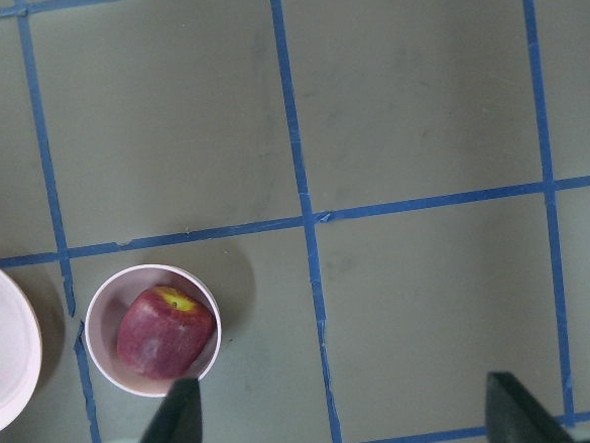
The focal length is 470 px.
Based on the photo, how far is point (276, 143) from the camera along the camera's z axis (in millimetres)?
446

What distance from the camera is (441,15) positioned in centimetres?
43.0

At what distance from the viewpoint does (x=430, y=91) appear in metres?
0.44

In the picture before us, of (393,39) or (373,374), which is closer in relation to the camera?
(393,39)

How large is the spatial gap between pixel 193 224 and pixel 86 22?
213 mm

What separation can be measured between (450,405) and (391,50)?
0.35m

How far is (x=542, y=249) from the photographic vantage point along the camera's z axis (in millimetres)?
449

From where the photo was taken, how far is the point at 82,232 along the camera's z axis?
461mm

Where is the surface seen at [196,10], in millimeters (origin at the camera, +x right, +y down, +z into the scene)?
(-92, -196, 436)

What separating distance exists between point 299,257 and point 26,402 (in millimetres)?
291

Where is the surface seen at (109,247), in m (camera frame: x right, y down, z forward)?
(-0.181, 0.026, 0.462)

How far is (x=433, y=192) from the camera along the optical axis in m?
0.45

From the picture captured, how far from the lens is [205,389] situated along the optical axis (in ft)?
1.56

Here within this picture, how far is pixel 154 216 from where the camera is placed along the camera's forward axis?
457 mm

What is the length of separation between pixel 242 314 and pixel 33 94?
0.951 ft

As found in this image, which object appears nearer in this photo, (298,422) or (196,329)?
(196,329)

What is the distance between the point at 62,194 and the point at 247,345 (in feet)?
0.77

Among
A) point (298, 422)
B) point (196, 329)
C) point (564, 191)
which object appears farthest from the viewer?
point (298, 422)

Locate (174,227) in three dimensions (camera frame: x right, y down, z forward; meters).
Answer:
(-0.117, 0.006, 0.458)

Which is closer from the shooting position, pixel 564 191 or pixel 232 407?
pixel 564 191

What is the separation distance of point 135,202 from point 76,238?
0.07 m

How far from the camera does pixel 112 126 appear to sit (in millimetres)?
449

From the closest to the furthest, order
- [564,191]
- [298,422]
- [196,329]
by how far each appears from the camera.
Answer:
[196,329]
[564,191]
[298,422]
